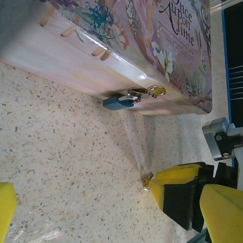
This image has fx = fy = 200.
Operator: Which lies nearer to the arm's fingertips, the key @ (146, 181) or the padlock @ (118, 103)?
Robot: The padlock
